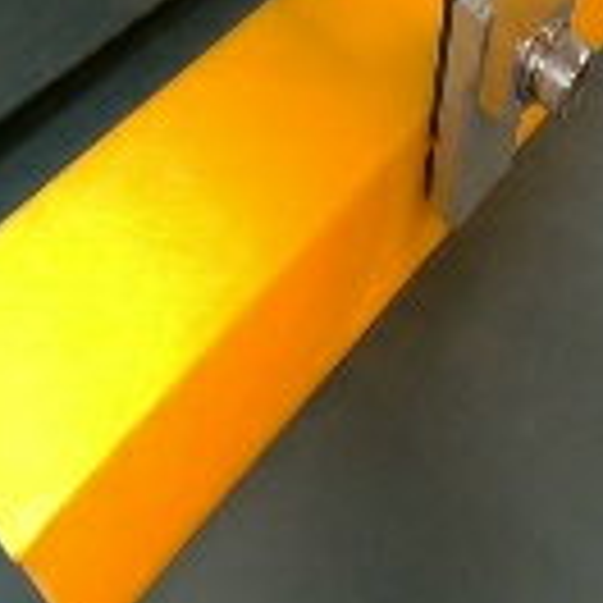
* **the spot at pixel (564, 258) depth:** 15 cm
* **the spot at pixel (171, 262)/the spot at pixel (308, 43) farther from lens:** the spot at pixel (308, 43)
* **viewer distance to the spot at pixel (322, 555):** 13 cm
* **camera depth of the spot at pixel (89, 427):** 10 cm
* **the spot at pixel (445, 25) distance to camera:** 11 cm
* **range the spot at pixel (322, 555) to the spot at pixel (171, 262):** 5 cm
* **range to the spot at pixel (20, 2):** 17 cm
* **distance between the spot at pixel (89, 427) and the spot at pixel (564, 258):** 10 cm
